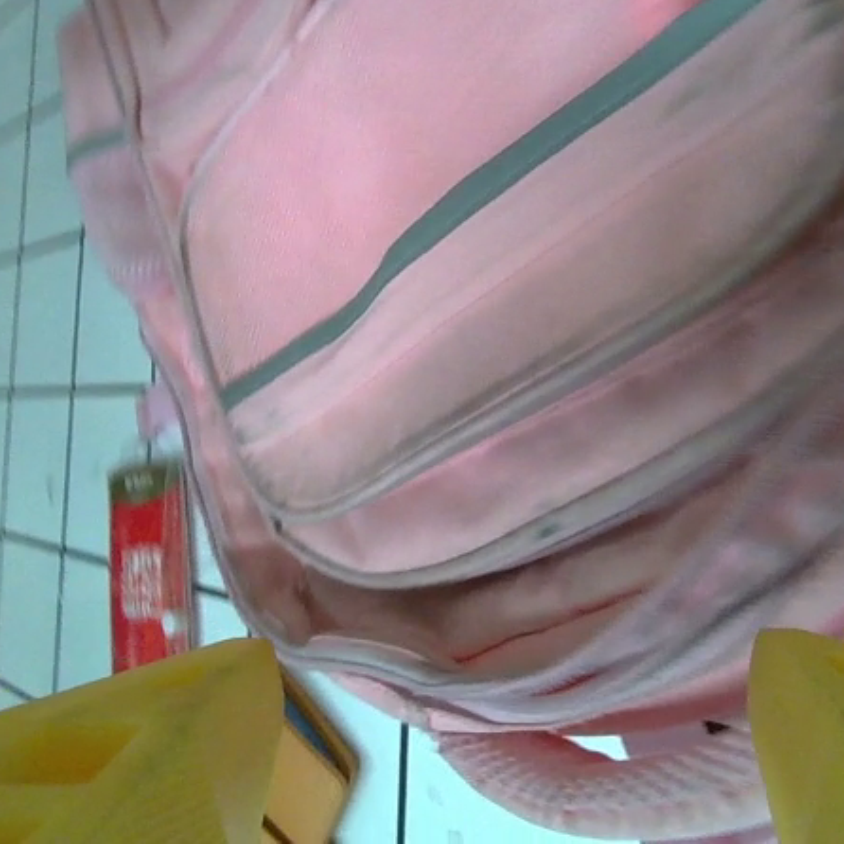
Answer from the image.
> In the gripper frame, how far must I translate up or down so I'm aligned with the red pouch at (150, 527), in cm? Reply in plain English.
The TCP, moving up or down in the end effector's frame to center on the red pouch at (150, 527), needs to go 16.0 centimetres down.
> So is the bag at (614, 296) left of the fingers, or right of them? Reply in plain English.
To line up with the bag at (614, 296), the gripper must shift right.
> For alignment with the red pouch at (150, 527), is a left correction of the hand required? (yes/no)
Yes.
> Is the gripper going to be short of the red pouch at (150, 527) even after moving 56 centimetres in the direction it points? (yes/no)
No.
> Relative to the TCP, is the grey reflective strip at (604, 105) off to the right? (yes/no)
Yes.
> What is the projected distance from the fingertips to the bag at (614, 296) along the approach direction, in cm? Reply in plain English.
Measured along the approach axis, the fingertips are short of the bag at (614, 296) by 9.2 centimetres.
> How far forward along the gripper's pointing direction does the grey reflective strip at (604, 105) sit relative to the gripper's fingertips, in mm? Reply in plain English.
Along where the gripper points, the separation between its tips and the grey reflective strip at (604, 105) is 117 millimetres.
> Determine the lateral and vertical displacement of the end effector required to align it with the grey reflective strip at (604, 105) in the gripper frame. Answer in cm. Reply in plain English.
In the tool frame, pointing the fingers straight at the grey reflective strip at (604, 105) calls for a shift of 2.3 centimetres right and 5.6 centimetres up.
